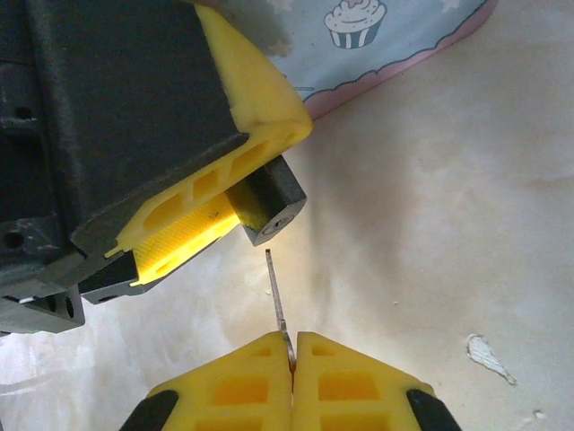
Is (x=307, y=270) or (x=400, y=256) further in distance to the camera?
(x=307, y=270)

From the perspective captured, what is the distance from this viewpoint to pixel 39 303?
0.290ft

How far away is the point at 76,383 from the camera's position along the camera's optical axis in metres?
0.21

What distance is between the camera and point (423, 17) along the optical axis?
4.22 inches

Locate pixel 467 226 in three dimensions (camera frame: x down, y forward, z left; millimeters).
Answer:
(3, 96, -49)

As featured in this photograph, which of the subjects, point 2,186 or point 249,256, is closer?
point 2,186

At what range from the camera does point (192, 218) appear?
0.368ft

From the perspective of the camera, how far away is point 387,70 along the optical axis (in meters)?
0.12

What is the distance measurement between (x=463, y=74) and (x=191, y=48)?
0.08m

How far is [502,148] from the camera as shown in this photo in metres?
0.10

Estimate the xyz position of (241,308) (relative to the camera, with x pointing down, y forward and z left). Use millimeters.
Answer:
(37, 141, 19)

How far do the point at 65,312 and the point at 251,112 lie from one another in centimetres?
8.0

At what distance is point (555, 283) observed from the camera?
81 millimetres

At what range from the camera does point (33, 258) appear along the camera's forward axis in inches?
2.63

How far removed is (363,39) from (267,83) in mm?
42

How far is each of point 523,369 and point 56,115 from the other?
117 millimetres
